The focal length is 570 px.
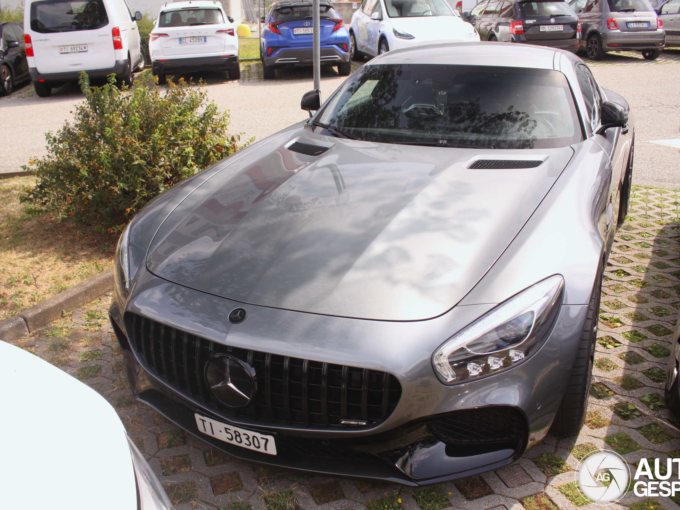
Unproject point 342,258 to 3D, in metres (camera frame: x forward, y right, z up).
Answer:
(2.29, 0.01, -0.01)

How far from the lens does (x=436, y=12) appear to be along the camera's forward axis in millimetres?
12602

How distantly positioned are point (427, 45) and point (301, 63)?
8.69 meters

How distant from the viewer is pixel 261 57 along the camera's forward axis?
1251 centimetres

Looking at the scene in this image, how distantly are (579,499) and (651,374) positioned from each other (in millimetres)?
1079

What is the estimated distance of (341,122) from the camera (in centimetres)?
373

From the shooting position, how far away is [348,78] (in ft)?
13.8

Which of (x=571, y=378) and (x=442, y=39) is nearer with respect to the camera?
(x=571, y=378)

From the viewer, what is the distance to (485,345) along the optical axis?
2.00 metres

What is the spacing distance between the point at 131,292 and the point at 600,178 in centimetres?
237

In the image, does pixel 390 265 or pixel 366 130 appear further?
pixel 366 130

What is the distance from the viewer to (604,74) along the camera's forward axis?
1247 centimetres

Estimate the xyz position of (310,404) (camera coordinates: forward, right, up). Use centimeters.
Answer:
(204, -11, -54)

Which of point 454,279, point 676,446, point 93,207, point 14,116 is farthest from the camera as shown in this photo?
point 14,116

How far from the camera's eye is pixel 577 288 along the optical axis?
220 cm

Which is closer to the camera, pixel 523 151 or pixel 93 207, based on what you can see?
pixel 523 151

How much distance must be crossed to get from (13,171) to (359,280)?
612 cm

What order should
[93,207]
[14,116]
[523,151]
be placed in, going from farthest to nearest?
[14,116], [93,207], [523,151]

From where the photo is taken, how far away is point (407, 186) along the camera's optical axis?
9.09 ft

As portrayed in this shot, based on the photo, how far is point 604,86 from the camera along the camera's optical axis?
431 inches

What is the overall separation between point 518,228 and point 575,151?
985 mm

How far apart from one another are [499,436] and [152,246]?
1.74 meters

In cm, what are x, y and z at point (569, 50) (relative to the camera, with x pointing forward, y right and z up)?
(1413, 567, 505)
